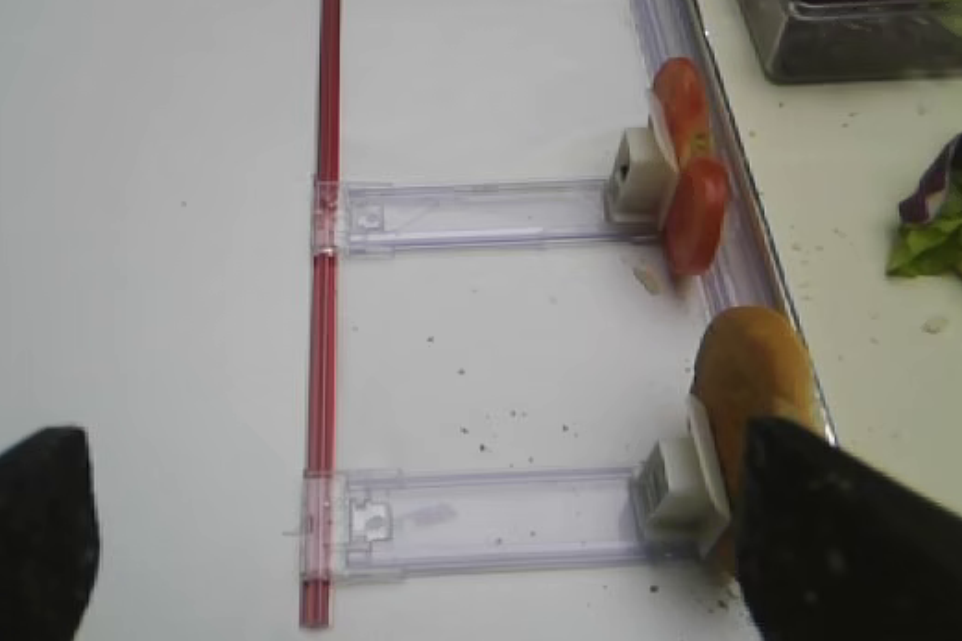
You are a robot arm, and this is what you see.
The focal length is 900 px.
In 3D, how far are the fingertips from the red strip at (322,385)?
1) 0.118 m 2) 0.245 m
2
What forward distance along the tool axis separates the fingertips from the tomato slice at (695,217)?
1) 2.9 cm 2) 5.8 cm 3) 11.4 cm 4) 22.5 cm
4
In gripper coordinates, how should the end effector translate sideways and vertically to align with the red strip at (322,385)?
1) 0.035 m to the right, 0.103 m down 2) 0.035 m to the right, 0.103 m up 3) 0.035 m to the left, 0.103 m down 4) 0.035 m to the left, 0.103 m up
3
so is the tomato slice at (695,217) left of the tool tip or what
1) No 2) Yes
1
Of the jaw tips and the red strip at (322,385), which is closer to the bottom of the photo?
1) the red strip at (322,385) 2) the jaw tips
2
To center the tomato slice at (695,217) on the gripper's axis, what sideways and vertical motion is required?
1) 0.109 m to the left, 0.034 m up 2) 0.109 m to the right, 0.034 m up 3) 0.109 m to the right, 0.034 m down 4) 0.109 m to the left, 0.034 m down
3
